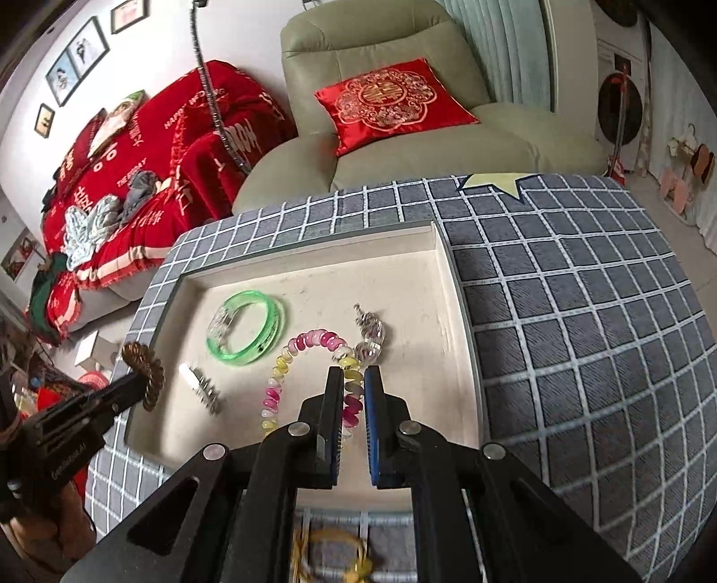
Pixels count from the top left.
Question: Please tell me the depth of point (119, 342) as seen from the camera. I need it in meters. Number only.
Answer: 1.208

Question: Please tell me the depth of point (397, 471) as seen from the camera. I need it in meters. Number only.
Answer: 0.063

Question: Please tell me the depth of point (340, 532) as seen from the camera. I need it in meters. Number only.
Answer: 0.132

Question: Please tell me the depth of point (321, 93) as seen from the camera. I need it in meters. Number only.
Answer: 0.755

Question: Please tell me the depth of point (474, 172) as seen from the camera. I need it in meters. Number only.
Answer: 0.479

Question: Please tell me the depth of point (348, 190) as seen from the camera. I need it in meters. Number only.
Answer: 0.347

